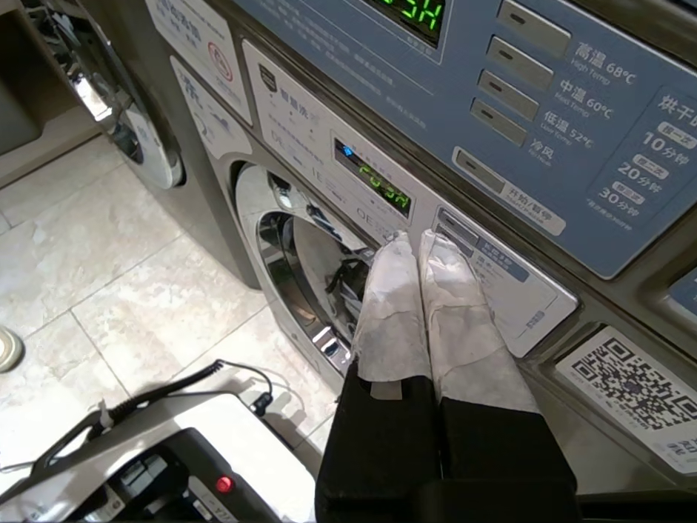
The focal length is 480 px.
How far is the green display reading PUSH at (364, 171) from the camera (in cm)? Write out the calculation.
True size: about 7.0 cm
Endpoints: (335, 147), (410, 209)
Apparent size = sqrt((410 - 335)^2 + (209 - 147)^2) = 97 px
Distance from the camera = focal length * true size / apparent size = 480 * 7.0 / 97 = 34.6 cm
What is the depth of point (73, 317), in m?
1.36
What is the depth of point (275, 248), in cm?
71.7
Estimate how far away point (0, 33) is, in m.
1.55
